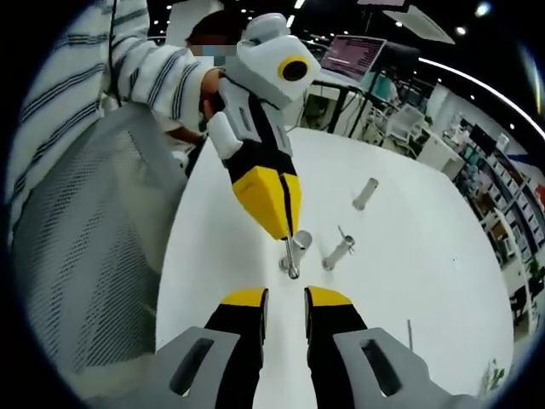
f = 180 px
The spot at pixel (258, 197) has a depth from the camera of 11.0 centimeters.
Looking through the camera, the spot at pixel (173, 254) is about 19.6 centimeters away.
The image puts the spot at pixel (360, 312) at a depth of 18.9 centimeters.
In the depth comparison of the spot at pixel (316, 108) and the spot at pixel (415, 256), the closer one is the spot at pixel (415, 256).
